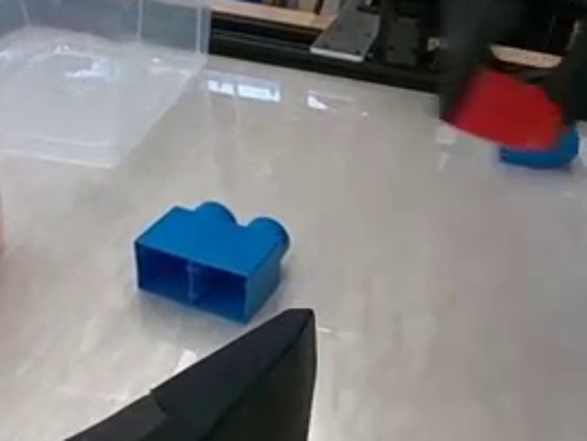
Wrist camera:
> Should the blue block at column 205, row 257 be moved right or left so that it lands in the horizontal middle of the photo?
right
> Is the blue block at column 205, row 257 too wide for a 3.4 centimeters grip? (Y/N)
Y.
